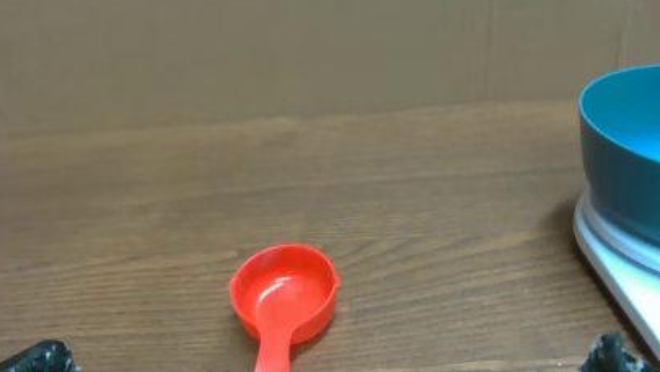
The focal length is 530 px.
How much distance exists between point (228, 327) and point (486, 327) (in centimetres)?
15.9

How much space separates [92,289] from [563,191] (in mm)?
372

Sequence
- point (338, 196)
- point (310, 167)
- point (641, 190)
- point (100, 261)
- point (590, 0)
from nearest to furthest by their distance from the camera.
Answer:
point (641, 190), point (100, 261), point (338, 196), point (310, 167), point (590, 0)

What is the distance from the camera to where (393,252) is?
0.385 m

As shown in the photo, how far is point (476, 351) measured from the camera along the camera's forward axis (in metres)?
0.301

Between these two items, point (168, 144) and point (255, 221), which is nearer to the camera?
point (255, 221)

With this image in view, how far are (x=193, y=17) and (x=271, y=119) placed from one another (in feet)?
0.454

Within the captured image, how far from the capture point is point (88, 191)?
0.502m

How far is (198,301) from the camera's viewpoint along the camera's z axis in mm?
359

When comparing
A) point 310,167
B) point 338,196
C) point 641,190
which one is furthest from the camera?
point 310,167

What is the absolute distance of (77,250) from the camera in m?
0.422

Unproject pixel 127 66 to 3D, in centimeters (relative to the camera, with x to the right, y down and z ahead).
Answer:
(-22.5, -13.4, 59.1)

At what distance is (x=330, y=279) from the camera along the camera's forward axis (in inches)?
12.80

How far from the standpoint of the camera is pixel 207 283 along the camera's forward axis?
37.3cm

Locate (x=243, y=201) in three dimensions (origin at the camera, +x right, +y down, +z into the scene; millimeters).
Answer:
(-75, 13, 463)

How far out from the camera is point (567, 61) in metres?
0.585

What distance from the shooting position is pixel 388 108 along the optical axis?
0.612m

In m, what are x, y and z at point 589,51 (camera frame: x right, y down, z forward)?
(0.287, -0.149, 0.580)

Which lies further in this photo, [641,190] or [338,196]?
[338,196]

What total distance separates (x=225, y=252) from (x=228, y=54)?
10.55 inches

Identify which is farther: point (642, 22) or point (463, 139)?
point (642, 22)

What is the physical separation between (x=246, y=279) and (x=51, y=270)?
0.174 meters

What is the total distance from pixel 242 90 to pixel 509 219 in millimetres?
338
